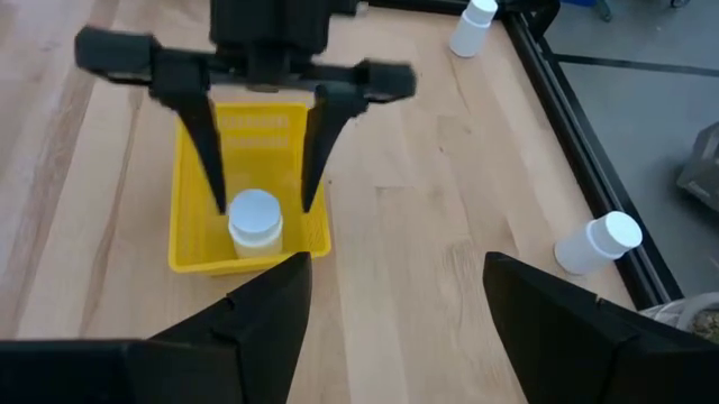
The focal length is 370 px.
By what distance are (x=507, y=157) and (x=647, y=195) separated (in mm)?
1660

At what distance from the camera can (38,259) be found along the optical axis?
28.3 cm

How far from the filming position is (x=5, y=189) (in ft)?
0.996

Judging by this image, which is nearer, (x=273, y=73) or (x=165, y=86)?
(x=165, y=86)

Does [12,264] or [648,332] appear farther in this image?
[12,264]

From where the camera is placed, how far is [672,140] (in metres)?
1.880

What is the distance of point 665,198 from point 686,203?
11.0cm

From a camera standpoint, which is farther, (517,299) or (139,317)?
(139,317)

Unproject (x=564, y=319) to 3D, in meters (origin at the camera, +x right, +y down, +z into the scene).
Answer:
(0.039, 0.022, 0.069)

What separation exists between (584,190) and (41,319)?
53.2cm

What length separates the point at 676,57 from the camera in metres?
2.300

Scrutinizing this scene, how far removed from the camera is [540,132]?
464 mm

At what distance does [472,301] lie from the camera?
337 millimetres

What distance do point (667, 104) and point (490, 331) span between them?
2445 mm

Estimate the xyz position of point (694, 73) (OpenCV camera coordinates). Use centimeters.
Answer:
(208.1, -81.2, 224.7)

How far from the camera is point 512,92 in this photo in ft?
1.621

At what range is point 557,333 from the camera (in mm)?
71

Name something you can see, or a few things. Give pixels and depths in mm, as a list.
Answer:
- white cap [255, 220]: 254 mm
- basket [192, 242]: 293 mm
